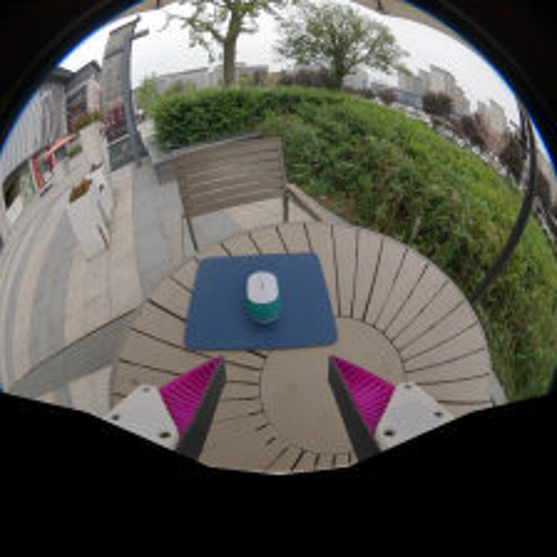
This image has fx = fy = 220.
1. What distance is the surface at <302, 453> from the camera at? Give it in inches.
9.0in from the camera.
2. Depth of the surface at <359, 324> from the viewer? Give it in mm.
I'd say 361mm.
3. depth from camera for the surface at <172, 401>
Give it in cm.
Estimated at 8.9cm.
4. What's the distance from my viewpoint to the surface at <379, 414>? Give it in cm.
About 7.8cm from the camera.
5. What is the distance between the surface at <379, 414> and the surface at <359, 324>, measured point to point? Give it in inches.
I'd say 11.8in.
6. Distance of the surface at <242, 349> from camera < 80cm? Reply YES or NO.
YES.
